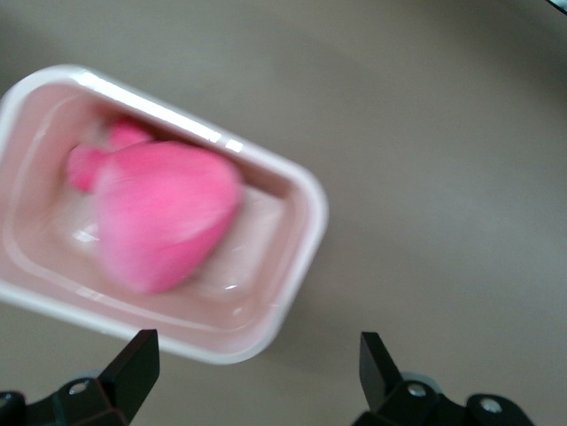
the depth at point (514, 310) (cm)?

Approximately 61.3 centimetres.

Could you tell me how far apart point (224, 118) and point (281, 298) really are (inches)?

Approximately 10.3 inches.

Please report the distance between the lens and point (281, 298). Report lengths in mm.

Approximately 390 millimetres.

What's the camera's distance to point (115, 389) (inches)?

Approximately 4.5 inches.

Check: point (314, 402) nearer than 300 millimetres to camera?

No.

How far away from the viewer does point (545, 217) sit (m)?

Approximately 0.596 metres.

